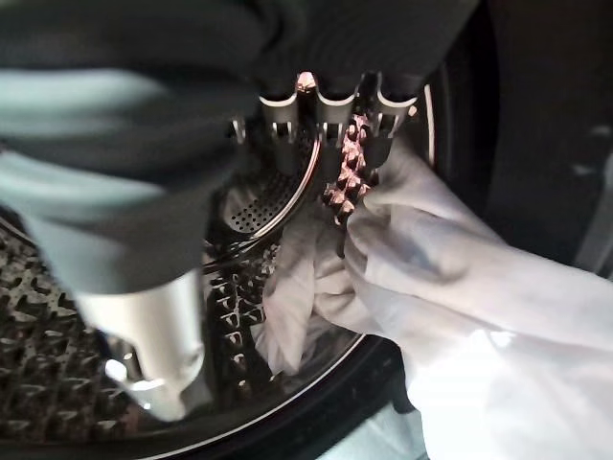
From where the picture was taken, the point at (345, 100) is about 11.4 centimetres away.
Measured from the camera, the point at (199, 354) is 8.7 centimetres away.
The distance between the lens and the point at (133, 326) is 7.1 centimetres.
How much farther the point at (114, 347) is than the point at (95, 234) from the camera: 2.0 centimetres.
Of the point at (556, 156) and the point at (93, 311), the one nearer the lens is the point at (93, 311).
